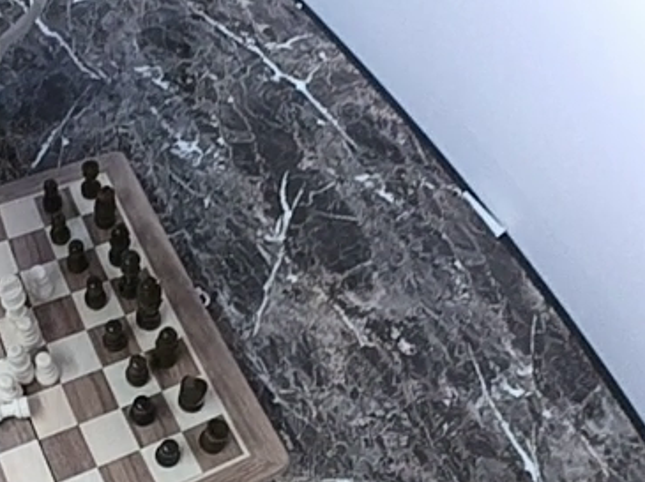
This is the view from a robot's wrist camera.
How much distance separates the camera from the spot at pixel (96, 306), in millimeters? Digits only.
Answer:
397
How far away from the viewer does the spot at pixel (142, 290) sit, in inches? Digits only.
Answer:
14.5
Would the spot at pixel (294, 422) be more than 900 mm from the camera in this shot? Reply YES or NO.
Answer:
NO
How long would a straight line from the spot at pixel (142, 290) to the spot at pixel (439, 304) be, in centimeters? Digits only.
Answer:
26.9
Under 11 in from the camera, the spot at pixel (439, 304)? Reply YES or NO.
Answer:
NO
